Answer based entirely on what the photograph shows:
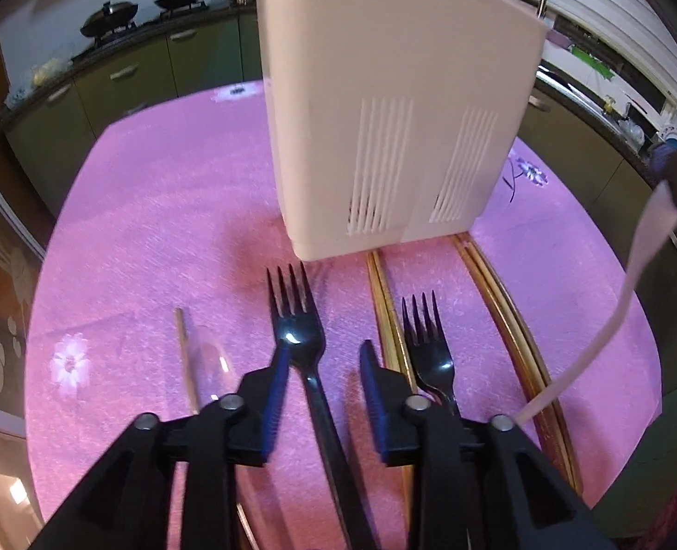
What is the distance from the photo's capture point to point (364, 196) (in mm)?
136

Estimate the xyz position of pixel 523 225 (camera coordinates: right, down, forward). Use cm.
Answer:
(16.9, -4.5, 21.8)

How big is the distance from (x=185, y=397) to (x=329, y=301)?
9.6cm

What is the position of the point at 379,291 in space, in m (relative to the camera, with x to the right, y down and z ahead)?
(0.024, 0.010, 0.166)

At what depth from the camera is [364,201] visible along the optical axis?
0.455 ft

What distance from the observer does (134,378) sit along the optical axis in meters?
0.122

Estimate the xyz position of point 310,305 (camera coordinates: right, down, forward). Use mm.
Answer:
(-15, 16, 152)

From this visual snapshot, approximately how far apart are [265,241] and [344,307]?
0.068m

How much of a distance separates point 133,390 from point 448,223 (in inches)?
8.56

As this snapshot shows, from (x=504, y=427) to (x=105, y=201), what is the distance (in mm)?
313

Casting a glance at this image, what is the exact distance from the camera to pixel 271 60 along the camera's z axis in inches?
3.19

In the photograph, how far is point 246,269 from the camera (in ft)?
0.548

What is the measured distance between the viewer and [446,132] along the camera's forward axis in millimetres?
117

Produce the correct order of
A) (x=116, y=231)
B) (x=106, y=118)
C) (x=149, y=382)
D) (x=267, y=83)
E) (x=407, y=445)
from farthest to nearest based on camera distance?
1. (x=106, y=118)
2. (x=116, y=231)
3. (x=149, y=382)
4. (x=267, y=83)
5. (x=407, y=445)

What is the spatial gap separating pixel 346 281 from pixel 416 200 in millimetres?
62

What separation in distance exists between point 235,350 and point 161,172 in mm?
188

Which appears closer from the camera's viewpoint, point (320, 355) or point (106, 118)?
point (320, 355)

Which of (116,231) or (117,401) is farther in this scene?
(116,231)

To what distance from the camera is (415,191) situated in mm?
143

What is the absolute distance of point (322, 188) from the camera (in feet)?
0.411

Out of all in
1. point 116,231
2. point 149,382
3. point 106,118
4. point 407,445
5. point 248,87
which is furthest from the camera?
point 106,118

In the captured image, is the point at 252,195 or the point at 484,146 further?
the point at 252,195

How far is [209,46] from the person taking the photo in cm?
97.9
